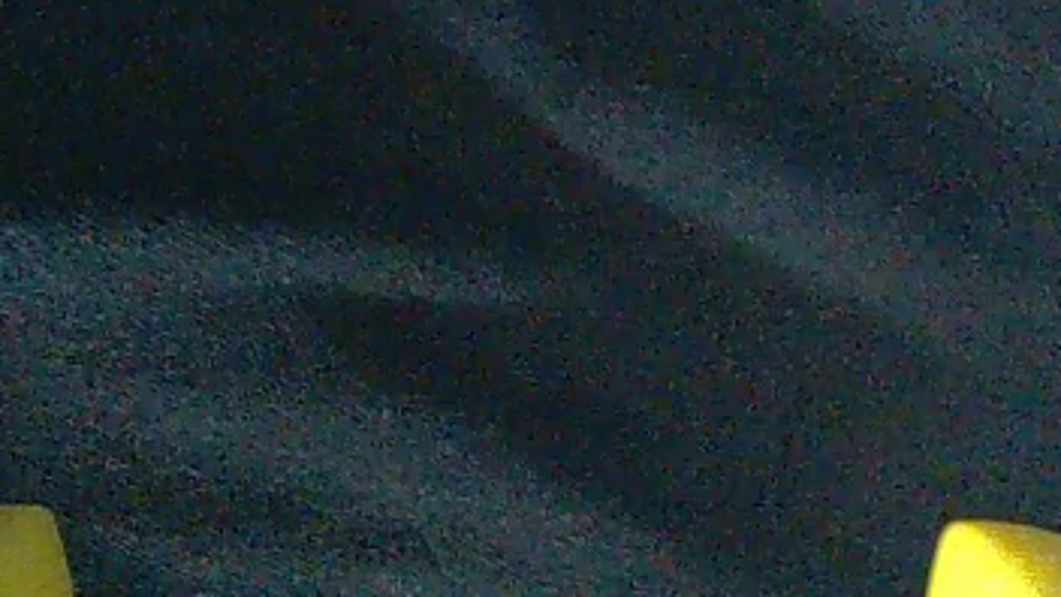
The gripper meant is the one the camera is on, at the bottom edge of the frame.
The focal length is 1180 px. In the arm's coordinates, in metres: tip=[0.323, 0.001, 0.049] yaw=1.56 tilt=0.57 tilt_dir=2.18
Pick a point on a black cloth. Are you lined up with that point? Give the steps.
Black cloth: pixel (248, 31)
Spot straight below the gripper: (328, 415)
Offset right in the image ≈ -0.007 m
Offset up in the image ≈ 0.042 m
Image right, in the arm's axes = (cos(yaw), sin(yaw)) = (cos(1.56), sin(1.56)) = (0.011, 1.000)
Image up, in the arm's axes = (-sin(yaw), cos(yaw)) = (-1.000, 0.011)
Move = offset right × image right + offset up × image up = -0.007 × (0.011, 1.000) + 0.042 × (-1.000, 0.011) = (-0.042, -0.007) m
New position = tip + move = (0.323, 0.001) + (-0.042, -0.007) = (0.281, -0.006) m
Distance to move = √((-0.042)² + (-0.007)²) = 0.043 m
Lined up (within 0.02 m)? 0.043 ≥ 0.02, so no
